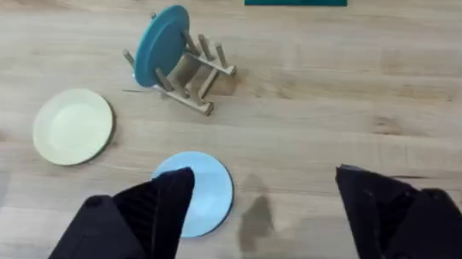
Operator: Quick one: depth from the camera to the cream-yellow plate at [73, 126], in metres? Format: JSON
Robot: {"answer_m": 0.457}
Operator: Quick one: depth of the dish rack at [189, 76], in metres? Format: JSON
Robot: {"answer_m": 0.469}
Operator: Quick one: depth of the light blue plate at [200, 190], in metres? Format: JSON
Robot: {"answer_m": 0.419}
